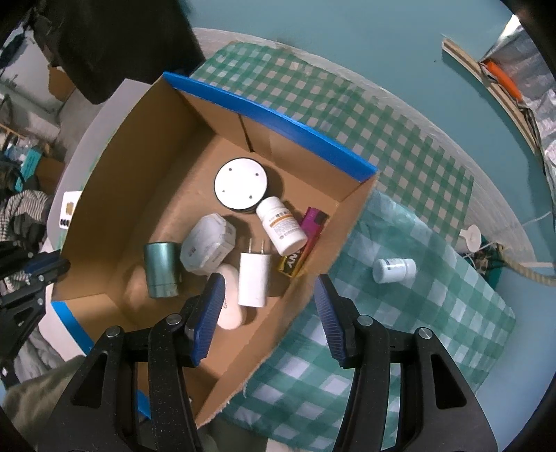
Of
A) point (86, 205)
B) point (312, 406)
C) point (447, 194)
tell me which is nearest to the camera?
point (86, 205)

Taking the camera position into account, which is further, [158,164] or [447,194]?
[447,194]

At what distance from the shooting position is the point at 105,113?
0.294 meters

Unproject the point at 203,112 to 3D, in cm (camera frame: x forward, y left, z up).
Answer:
(21.1, 7.5, 12.8)

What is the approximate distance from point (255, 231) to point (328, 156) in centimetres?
12.6

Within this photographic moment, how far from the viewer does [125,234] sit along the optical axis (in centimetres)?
24.7

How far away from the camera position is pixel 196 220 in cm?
25.2

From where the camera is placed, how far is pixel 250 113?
15.9 cm

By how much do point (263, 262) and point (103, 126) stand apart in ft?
1.319

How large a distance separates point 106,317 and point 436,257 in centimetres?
45.4

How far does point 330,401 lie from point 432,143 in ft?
2.599

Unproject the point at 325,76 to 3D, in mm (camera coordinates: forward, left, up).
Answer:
(600, -198, 518)

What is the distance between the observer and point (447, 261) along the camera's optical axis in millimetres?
218

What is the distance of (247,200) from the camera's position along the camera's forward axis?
219mm

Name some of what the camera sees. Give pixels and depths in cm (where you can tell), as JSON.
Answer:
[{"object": "yellow battery", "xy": [292, 261], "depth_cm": 22.6}, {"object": "purple lighter", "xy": [313, 223], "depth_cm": 22.8}, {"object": "rope", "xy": [528, 271]}, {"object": "small white bottle", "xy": [394, 269], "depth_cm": 20.1}]

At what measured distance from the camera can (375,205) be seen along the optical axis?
0.235 m

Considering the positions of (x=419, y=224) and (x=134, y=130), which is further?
(x=419, y=224)

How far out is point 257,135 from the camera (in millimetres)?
197
